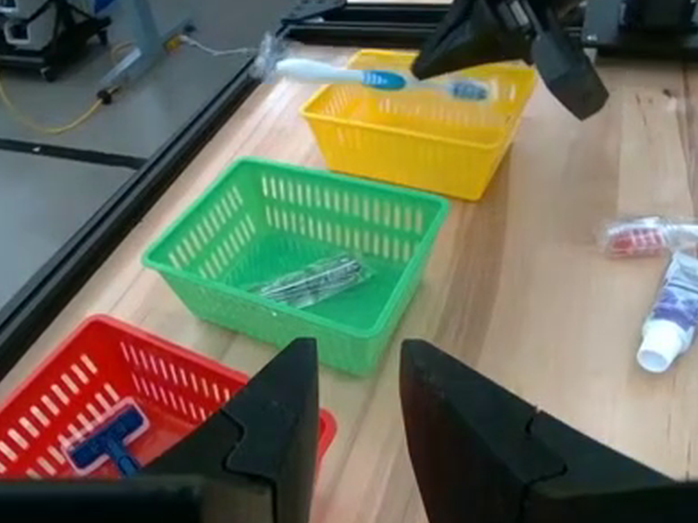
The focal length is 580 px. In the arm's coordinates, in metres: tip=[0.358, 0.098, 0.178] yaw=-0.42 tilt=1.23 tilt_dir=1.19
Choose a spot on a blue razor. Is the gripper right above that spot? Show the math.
Blue razor: pixel (110, 452)
Where the gripper would land: below the picture
Gap right in the picture ~ -0.135 m
Gap up in the picture ~ 0.097 m
Picture right, in the arm's axes = (cos(yaw), sin(yaw)) = (cos(-0.42), sin(-0.42)) = (0.913, -0.408)
Picture up, in the arm's axes = (-sin(yaw), cos(yaw)) = (0.408, 0.913)
Move = gap right * picture right + gap up * picture up = -0.135 * (0.913, -0.408) + 0.097 * (0.408, 0.913) = (-0.084, 0.144) m
Target = tip + move = (0.358, 0.098) + (-0.084, 0.144) = (0.274, 0.242) m
Length of the move = sqrt((-0.084)**2 + 0.144**2) = 0.167 m
Lined up (within 0.02 m)? 0.167 >= 0.02, so no
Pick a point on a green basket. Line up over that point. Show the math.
Green basket: pixel (271, 230)
Where the gripper would land: below the picture
Gap right in the picture ~ -0.058 m
Gap up in the picture ~ 0.267 m
Picture right, in the arm's axes = (cos(yaw), sin(yaw)) = (cos(-0.42), sin(-0.42)) = (0.913, -0.408)
Picture up, in the arm's axes = (-sin(yaw), cos(yaw)) = (0.408, 0.913)
Move = gap right * picture right + gap up * picture up = -0.058 * (0.913, -0.408) + 0.267 * (0.408, 0.913) = (0.056, 0.267) m
Target = tip + move = (0.358, 0.098) + (0.056, 0.267) = (0.414, 0.365) m
Length of the move = sqrt(0.056**2 + 0.267**2) = 0.273 m
Lined up already (within 0.02 m)? 0.273 >= 0.02, so no
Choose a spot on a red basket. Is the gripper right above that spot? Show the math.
Red basket: pixel (74, 425)
Where the gripper would land: below the picture
Gap right in the picture ~ -0.155 m
Gap up in the picture ~ 0.109 m
Picture right, in the arm's axes = (cos(yaw), sin(yaw)) = (cos(-0.42), sin(-0.42)) = (0.913, -0.408)
Picture up, in the arm's axes = (-sin(yaw), cos(yaw)) = (0.408, 0.913)
Move = gap right * picture right + gap up * picture up = -0.155 * (0.913, -0.408) + 0.109 * (0.408, 0.913) = (-0.097, 0.163) m
Target = tip + move = (0.358, 0.098) + (-0.097, 0.163) = (0.261, 0.261) m
Length of the move = sqrt((-0.097)**2 + 0.163**2) = 0.190 m
Lined up (within 0.02 m)? 0.190 >= 0.02, so no
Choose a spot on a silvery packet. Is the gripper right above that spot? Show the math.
Silvery packet: pixel (314, 278)
Where the gripper would land: below the picture
Gap right in the picture ~ -0.026 m
Gap up in the picture ~ 0.206 m
Picture right, in the arm's axes = (cos(yaw), sin(yaw)) = (cos(-0.42), sin(-0.42)) = (0.913, -0.408)
Picture up, in the arm's axes = (-sin(yaw), cos(yaw)) = (0.408, 0.913)
Move = gap right * picture right + gap up * picture up = -0.026 * (0.913, -0.408) + 0.206 * (0.408, 0.913) = (0.060, 0.199) m
Target = tip + move = (0.358, 0.098) + (0.060, 0.199) = (0.418, 0.297) m
Length of the move = sqrt(0.060**2 + 0.199**2) = 0.208 m
Lined up (within 0.02 m)? 0.208 >= 0.02, so no
